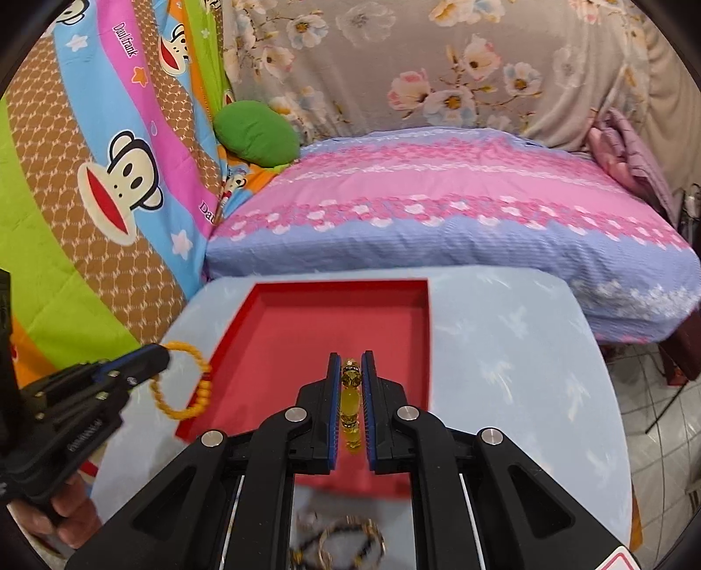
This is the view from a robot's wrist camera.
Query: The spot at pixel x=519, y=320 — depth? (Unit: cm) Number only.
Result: 29.5
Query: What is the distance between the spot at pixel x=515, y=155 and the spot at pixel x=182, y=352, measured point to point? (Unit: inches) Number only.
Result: 41.3
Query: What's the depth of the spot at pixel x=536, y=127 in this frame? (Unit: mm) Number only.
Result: 750
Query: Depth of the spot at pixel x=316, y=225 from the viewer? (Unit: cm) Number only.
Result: 49.6
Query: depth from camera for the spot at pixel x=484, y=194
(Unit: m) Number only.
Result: 0.498
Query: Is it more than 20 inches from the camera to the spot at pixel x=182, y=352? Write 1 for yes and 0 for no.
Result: 0
